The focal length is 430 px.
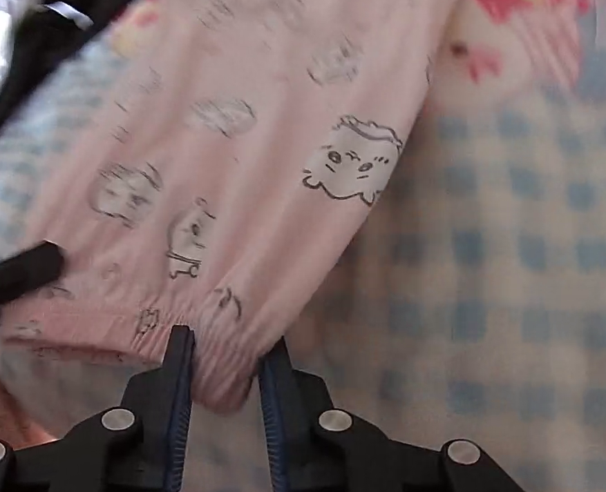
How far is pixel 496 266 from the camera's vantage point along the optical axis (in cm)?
17.0

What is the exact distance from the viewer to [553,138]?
0.605 feet

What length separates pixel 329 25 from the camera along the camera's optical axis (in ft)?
0.851

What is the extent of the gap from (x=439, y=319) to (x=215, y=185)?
132 mm

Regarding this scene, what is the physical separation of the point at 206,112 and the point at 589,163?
0.738 feet

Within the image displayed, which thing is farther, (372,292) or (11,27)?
(11,27)

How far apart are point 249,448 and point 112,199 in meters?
0.172

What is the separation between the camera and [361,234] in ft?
0.647

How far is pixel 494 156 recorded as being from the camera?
19.1 centimetres

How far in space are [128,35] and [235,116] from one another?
0.750 ft

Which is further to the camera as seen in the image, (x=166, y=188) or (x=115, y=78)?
(x=115, y=78)

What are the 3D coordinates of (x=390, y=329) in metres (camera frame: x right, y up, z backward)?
(0.038, -0.035, -0.177)

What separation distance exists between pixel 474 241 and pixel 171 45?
288 millimetres

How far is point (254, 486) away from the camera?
0.173m

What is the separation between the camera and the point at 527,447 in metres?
0.137

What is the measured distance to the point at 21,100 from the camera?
1.268 feet

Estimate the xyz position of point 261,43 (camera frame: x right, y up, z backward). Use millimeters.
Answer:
(-25, 142, -276)

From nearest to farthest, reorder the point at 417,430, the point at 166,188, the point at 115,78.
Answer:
the point at 417,430
the point at 166,188
the point at 115,78

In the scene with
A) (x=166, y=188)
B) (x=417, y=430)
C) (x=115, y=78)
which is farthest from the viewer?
(x=115, y=78)

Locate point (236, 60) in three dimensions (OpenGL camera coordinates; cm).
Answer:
(-4.3, 13.0, -27.7)

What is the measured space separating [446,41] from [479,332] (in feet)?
0.564

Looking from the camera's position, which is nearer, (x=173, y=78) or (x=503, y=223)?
(x=503, y=223)

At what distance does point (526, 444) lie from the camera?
5.41 inches
